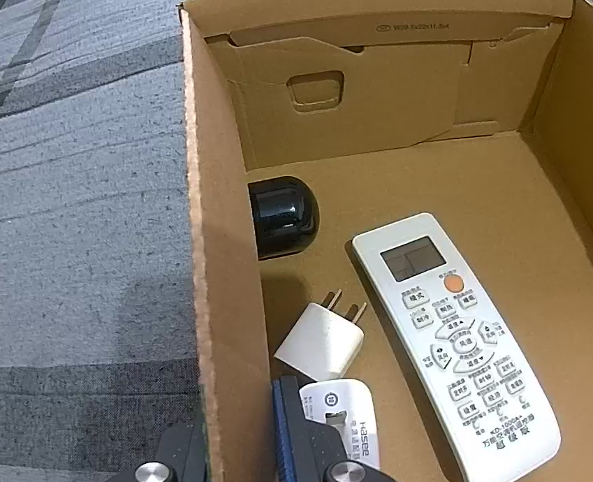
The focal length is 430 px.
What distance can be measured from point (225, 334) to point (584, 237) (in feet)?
0.76

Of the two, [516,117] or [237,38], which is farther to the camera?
[516,117]

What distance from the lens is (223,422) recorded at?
0.08 m

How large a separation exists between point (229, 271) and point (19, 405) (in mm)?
156

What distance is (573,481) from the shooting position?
0.489 ft

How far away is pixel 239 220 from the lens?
0.444ft

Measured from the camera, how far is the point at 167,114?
0.947 ft

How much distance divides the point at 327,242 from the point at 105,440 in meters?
0.15

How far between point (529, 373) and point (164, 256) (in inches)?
7.45

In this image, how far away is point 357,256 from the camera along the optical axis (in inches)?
8.20

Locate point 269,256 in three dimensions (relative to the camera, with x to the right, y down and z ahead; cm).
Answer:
(-1.3, 0.8, 21.3)

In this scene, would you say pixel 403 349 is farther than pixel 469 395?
Yes

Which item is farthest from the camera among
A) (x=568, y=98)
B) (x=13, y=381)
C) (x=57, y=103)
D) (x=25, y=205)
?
(x=57, y=103)

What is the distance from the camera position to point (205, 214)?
105 mm

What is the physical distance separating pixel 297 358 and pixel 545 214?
6.96 inches

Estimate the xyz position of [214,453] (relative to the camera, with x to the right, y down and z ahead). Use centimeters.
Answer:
(-1.5, 3.9, 7.2)

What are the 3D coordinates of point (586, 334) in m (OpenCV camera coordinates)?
(0.158, 0.045, 0.189)

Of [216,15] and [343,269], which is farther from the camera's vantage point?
[343,269]

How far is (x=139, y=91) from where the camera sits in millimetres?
307

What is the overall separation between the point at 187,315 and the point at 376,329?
3.60 inches

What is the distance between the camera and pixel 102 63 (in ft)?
1.11

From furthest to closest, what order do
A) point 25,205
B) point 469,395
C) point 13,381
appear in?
point 25,205 → point 13,381 → point 469,395

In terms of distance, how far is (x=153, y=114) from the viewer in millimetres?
290
